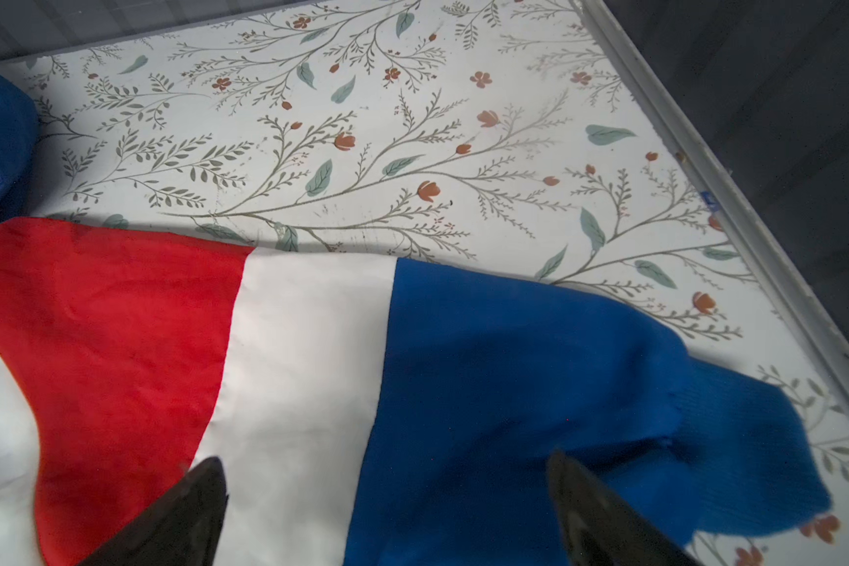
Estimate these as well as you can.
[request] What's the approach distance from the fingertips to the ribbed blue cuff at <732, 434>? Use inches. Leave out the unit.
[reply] 1.5
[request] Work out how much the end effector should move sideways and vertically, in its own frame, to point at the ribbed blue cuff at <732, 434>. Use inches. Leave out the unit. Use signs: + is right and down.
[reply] (+5.6, +1.0)
